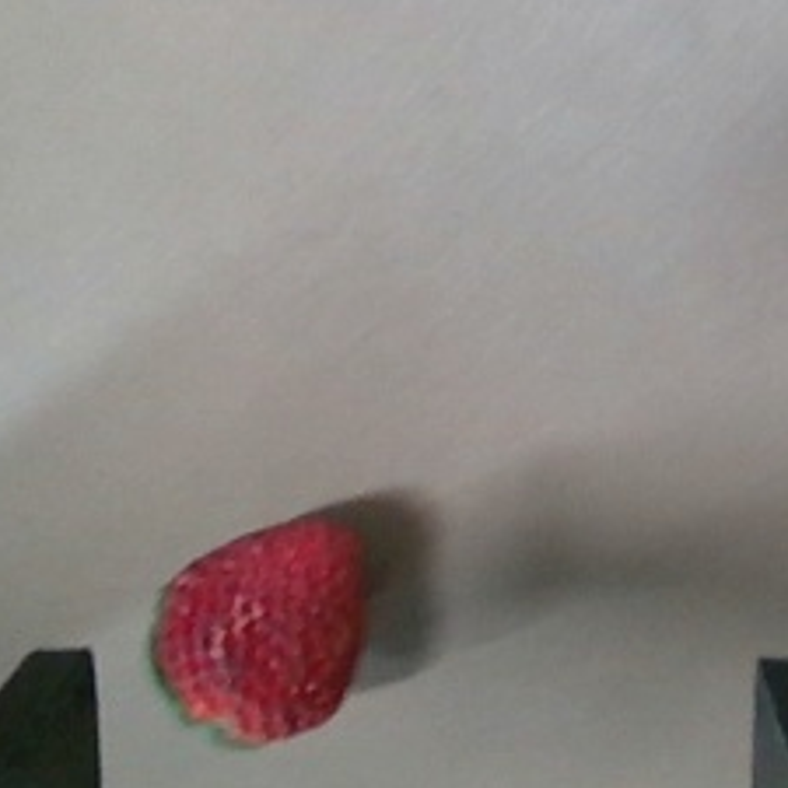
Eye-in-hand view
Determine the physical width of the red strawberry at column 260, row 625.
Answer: approx. 30mm
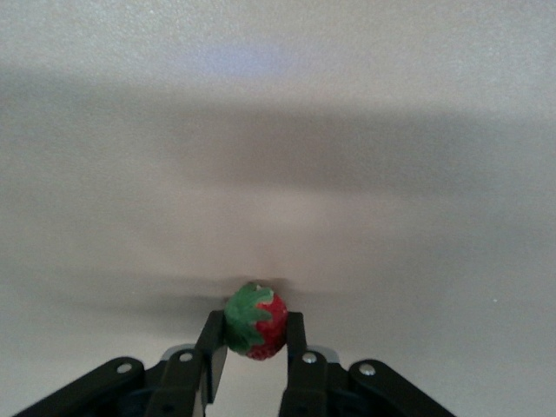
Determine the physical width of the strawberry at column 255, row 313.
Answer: approx. 27mm
